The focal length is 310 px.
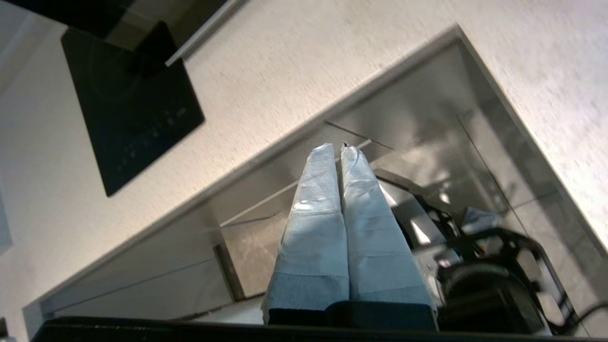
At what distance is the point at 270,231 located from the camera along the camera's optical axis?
1323 millimetres

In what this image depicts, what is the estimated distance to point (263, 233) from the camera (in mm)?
1332

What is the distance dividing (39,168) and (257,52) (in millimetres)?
731

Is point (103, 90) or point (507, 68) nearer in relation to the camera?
point (507, 68)

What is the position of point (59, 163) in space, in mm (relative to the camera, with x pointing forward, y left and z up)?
(761, 617, 22)

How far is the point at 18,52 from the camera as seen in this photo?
0.796 meters

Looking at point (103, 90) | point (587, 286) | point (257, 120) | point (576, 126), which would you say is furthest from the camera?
point (587, 286)

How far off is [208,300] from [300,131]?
39.31 inches

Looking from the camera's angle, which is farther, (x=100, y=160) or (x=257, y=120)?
(x=100, y=160)

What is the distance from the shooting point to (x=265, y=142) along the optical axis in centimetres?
47.7

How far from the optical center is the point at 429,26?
0.374 m

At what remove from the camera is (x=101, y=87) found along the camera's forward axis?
2.206 feet

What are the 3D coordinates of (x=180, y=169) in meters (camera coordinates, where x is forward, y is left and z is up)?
(0.564, 0.230, 0.006)

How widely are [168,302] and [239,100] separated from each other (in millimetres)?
876

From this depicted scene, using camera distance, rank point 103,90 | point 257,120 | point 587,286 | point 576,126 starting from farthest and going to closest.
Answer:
point 587,286 > point 103,90 > point 257,120 > point 576,126

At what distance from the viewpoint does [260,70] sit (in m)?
0.482

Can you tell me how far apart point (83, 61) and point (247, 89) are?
49.4 centimetres

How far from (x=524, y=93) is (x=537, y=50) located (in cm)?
4.7

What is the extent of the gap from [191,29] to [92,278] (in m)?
0.679

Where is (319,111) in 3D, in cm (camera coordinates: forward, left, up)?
(43.8, -2.0, 8.6)

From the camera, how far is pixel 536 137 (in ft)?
1.082

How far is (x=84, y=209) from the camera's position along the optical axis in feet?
2.318

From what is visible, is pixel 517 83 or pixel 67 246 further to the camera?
pixel 67 246
